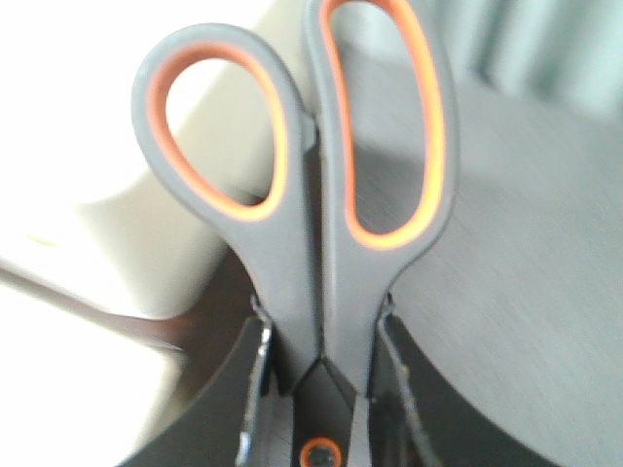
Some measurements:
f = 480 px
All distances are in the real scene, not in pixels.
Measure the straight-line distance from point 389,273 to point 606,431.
0.374 meters
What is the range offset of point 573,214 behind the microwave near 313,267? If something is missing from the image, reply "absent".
absent
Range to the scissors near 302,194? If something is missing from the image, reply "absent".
0.098 meters
